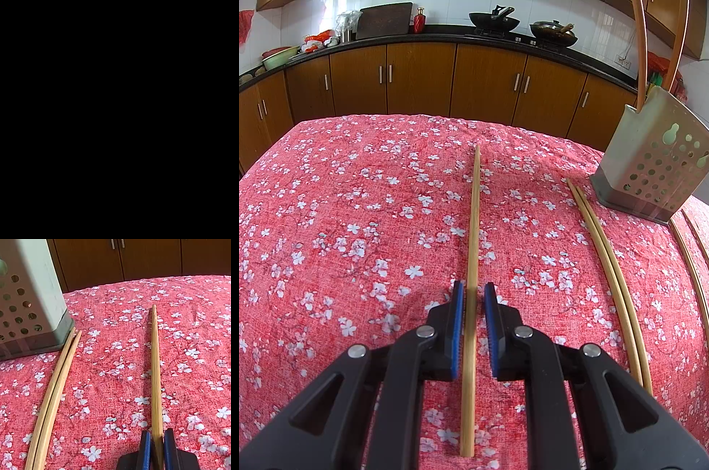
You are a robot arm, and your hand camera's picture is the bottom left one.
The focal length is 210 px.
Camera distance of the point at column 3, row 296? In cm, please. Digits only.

17.6

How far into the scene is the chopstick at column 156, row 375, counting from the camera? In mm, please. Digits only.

155

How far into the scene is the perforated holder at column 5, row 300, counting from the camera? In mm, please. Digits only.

180

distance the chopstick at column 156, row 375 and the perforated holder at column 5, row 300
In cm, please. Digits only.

15.8

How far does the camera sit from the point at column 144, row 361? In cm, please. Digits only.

17.6

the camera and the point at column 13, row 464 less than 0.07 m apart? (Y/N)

N

